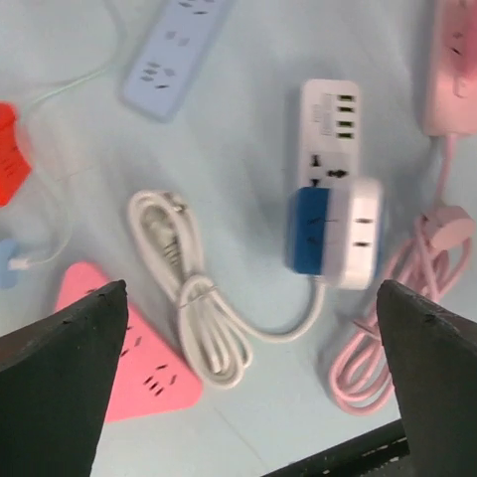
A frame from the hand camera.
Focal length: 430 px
If this photo were mirrored left to right, would the white power strip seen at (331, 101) end up on the left half? Yes
If the white power strip were shoved to the right across the picture, would it head toward the middle or the edge? The edge
